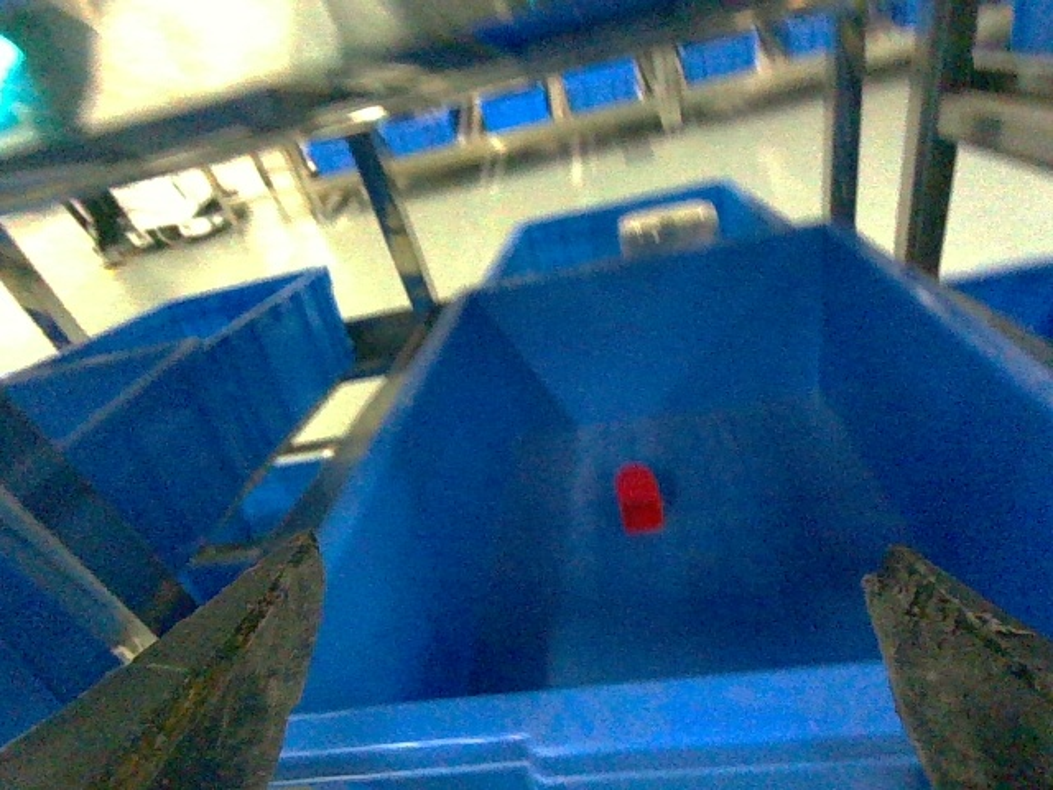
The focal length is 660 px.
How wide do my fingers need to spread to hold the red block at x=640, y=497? 1.3 inches
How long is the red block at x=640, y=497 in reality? 2.3 inches
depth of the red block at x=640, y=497 20.6 inches
